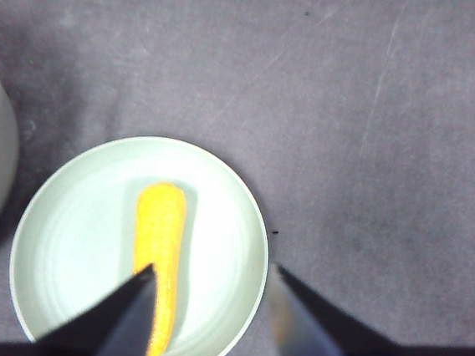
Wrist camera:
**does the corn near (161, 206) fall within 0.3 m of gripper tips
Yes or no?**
yes

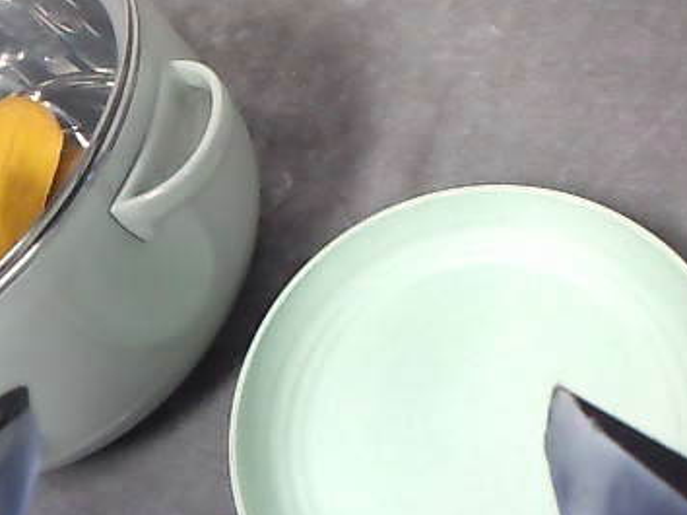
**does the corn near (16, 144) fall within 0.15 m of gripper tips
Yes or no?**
no

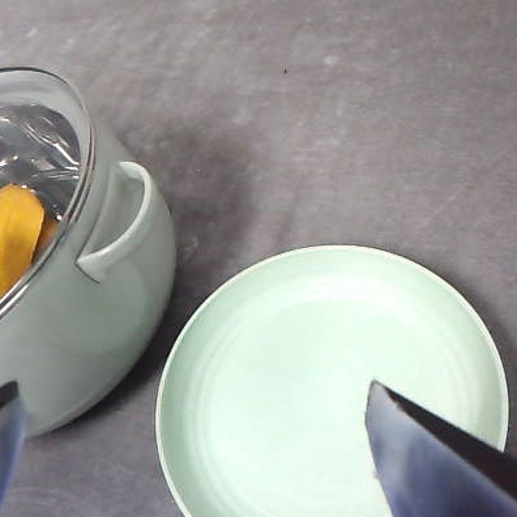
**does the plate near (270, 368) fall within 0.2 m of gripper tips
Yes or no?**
no

